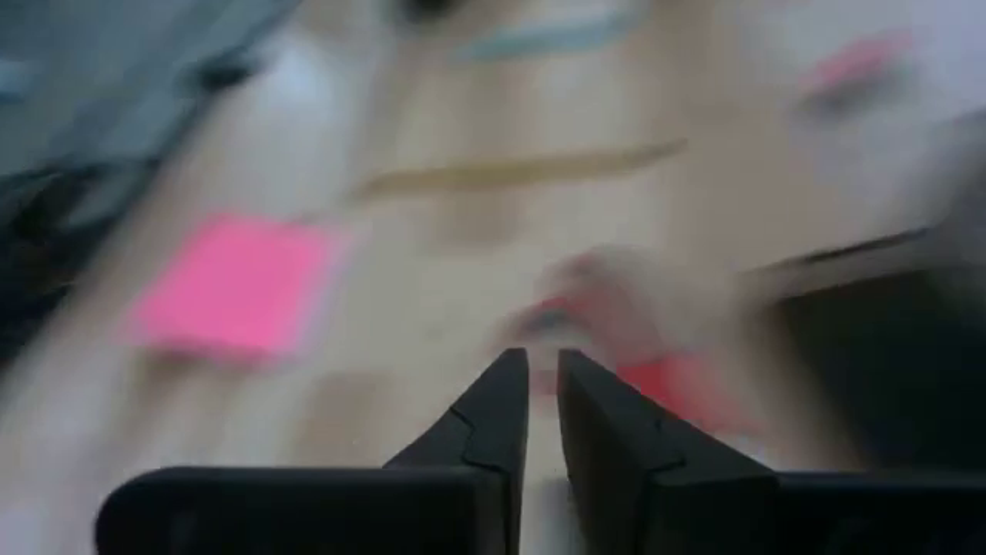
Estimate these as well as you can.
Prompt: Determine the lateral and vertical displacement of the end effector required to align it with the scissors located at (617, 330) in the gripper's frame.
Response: right: 0.045 m, down: 0.046 m

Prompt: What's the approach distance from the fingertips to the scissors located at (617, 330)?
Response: 0.111 m

